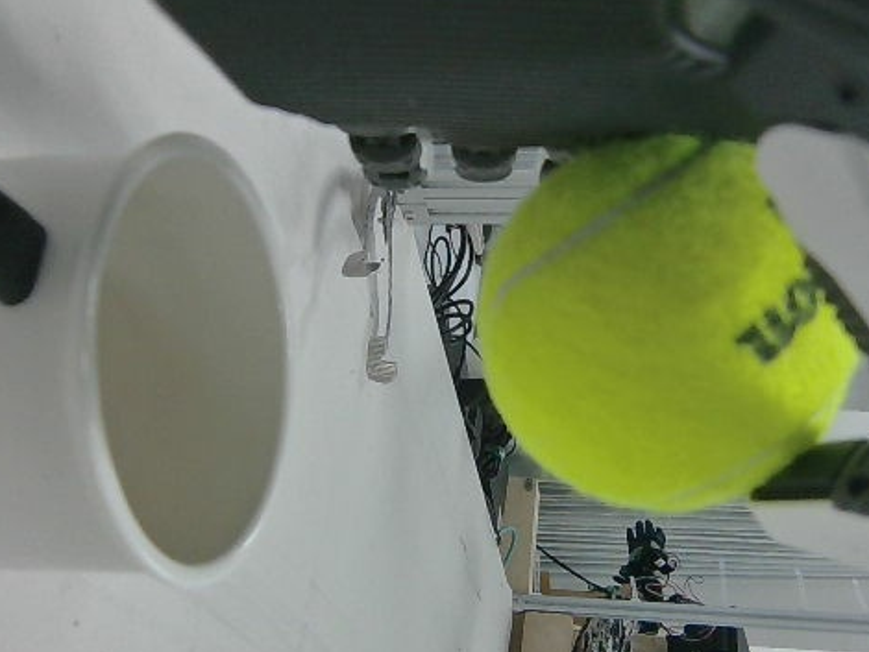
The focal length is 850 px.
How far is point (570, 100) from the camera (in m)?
0.094
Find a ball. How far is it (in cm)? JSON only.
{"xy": [668, 322], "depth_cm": 11.7}
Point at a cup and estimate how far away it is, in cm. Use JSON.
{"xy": [169, 386], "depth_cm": 23.4}
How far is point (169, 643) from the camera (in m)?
0.356
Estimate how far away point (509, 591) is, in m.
1.695
